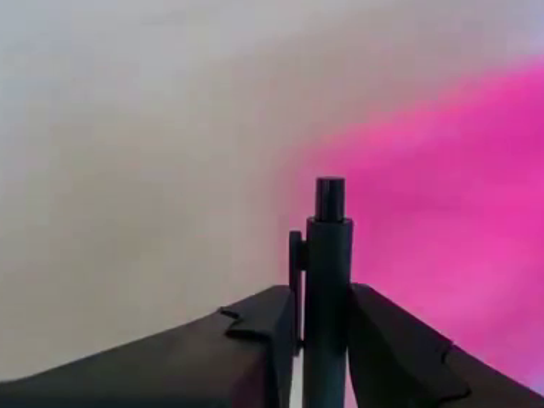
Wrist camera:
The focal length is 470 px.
The depth of the spot at x=371, y=63 is 178 mm.
The depth of the spot at x=86, y=141 is 134 mm.
The depth of the spot at x=192, y=37 is 146 mm.
The depth of the spot at x=201, y=301 is 154 mm.
